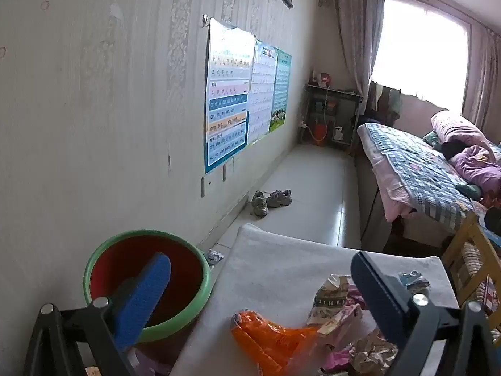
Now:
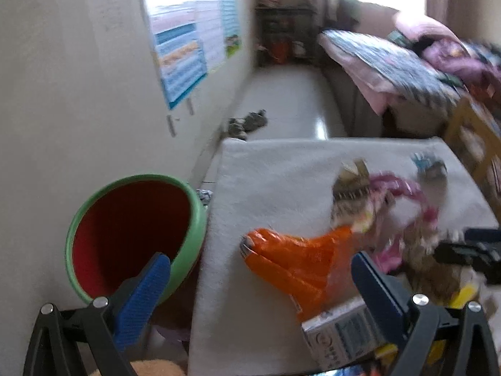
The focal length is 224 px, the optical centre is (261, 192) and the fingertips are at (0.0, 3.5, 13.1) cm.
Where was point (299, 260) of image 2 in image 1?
[271, 342]
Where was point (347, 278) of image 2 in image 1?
[304, 363]
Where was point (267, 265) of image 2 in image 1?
[246, 339]
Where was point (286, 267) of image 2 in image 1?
[260, 344]
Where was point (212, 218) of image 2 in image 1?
[216, 290]
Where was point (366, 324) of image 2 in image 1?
out of view
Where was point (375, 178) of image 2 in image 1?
[353, 292]
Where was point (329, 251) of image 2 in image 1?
[296, 341]
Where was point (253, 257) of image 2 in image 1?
[238, 330]
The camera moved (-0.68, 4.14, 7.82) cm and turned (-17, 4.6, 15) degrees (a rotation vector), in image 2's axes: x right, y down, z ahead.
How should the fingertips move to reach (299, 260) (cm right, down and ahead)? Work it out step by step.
In image 1: (271, 342)
Lens distortion: too large to triangulate
Estimated depth ≈ 21.4 cm
Right of the camera ≈ 3.7 cm
Down from the camera ≈ 6.8 cm
From the fingertips = (right, down, depth) - fingertips = (3.7, 6.8, 21.4) - (0.0, 3.5, 13.1) = (3.7, 3.3, 8.3) cm
Would the fingertips close on that exact spot? no
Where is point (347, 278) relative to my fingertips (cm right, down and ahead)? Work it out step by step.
In image 1: (304, 363)
Lens distortion: too large to triangulate
Estimated depth ≈ 21.8 cm
Right of the camera ≈ 9.3 cm
Down from the camera ≈ 9.3 cm
From the fingertips = (right, down, depth) - fingertips = (9.3, 9.3, 21.8) - (0.0, 3.5, 13.1) = (9.3, 5.8, 8.7) cm
Would the fingertips close on that exact spot? no
